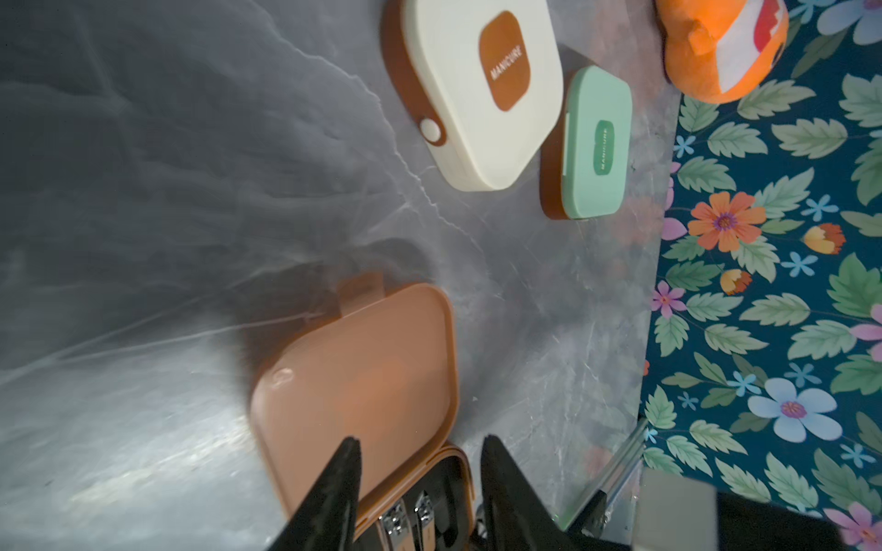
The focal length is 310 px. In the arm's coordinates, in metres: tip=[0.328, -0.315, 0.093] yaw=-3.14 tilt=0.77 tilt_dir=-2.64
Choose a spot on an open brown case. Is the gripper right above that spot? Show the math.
Open brown case: at (363, 363)
Where the gripper would land: (330, 373)
Gap right in the picture ~ 0.017 m
Gap up in the picture ~ 0.001 m
Picture right, in the arm's axes = (cos(yaw), sin(yaw)) = (cos(-3.14), sin(-3.14)) = (-1.000, -0.002)
Picture up, in the arm's axes = (-sin(yaw), cos(yaw)) = (0.002, -1.000)
Move = gap right * picture right + gap up * picture up = 0.017 * (-1.000, -0.002) + 0.001 * (0.002, -1.000) = (-0.017, -0.001) m
New position = tip + move = (0.328, -0.315) + (-0.017, -0.001) = (0.311, -0.316) m
Length of the move = sqrt((-0.017)**2 + (-0.001)**2) = 0.017 m
Lined up (within 0.02 m)? 0.017 < 0.02, so yes
